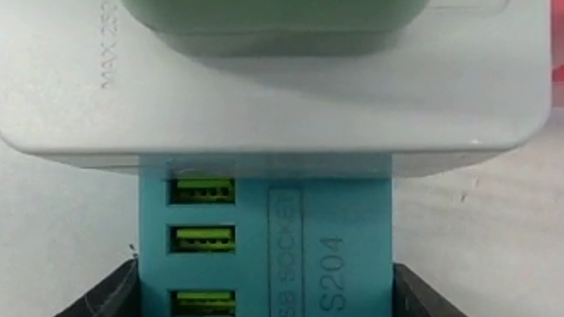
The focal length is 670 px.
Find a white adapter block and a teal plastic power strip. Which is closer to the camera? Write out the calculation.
White adapter block: pixel (92, 91), depth ~ 8.6 cm
Teal plastic power strip: pixel (266, 275), depth ~ 12.6 cm
Compare the depths: 8.6 < 12.6
Closer: white adapter block
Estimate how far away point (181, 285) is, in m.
0.126
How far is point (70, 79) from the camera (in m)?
0.086
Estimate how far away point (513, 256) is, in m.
0.158
